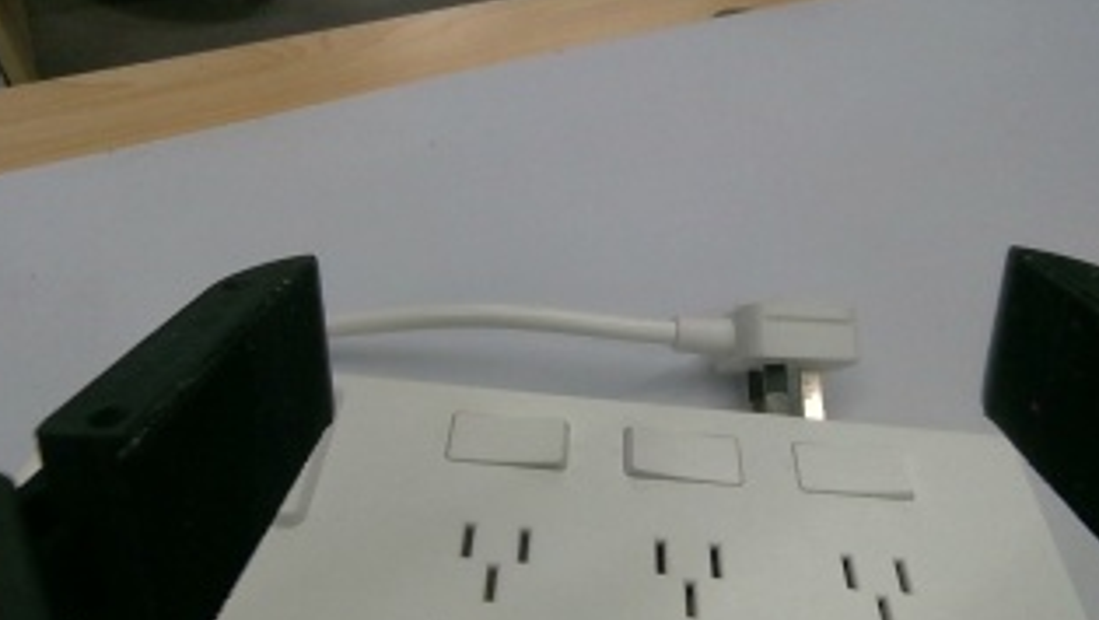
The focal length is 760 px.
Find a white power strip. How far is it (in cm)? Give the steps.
Pixel: (533, 530)
Endpoints: (302, 520), (1041, 520)
Size in the image = 1041 - 302 = 739 px
True size ≈ 17.9 cm
Depth = focal length × true size / size in the image = 760 × 17.9 / 739 = 18.4 cm
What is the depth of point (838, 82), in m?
0.38
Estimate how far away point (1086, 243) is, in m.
0.31
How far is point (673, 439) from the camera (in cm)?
19.4
